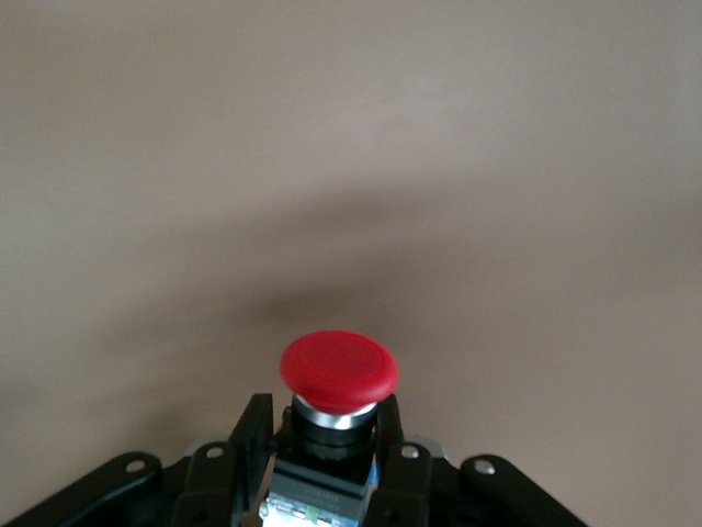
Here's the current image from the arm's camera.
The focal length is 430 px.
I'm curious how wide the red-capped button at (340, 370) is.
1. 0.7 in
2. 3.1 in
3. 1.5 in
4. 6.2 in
3. 1.5 in
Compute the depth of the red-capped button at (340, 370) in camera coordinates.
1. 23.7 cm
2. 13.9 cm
2. 13.9 cm
